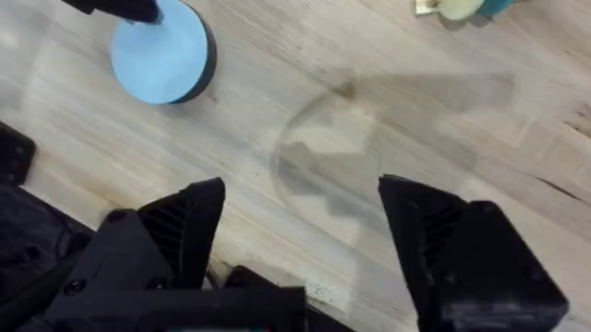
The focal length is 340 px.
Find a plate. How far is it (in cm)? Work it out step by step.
Location: (162, 56)
Opposite edges: (118, 81), (209, 29)
Size in the image = √((209 − 118)² + (81 − 29)²) = 105 px
True size ≈ 11.9 cm
Distance = focal length × true size ÷ size in the image = 340 × 11.9 ÷ 105 = 38.5 cm
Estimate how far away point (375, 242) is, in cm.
40.3
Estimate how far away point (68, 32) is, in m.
0.392
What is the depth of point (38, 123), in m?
0.424
